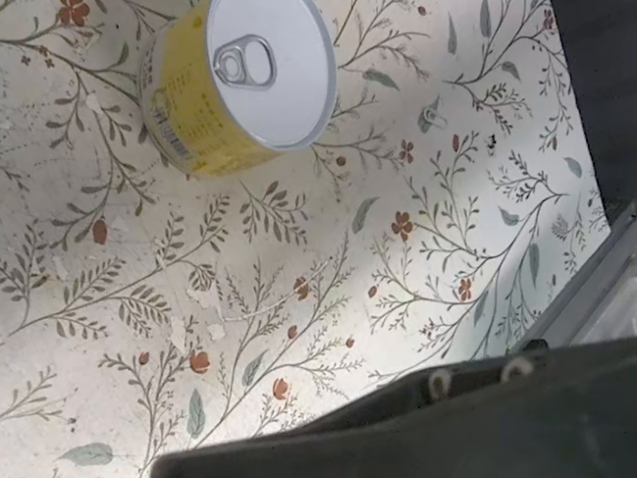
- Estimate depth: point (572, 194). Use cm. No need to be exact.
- 61 centimetres
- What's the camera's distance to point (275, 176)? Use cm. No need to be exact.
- 39 centimetres
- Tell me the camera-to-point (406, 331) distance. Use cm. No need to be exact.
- 45 centimetres
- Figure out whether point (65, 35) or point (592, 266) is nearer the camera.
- point (65, 35)
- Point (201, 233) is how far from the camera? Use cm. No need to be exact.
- 35 centimetres
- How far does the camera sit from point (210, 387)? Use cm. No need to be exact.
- 34 centimetres
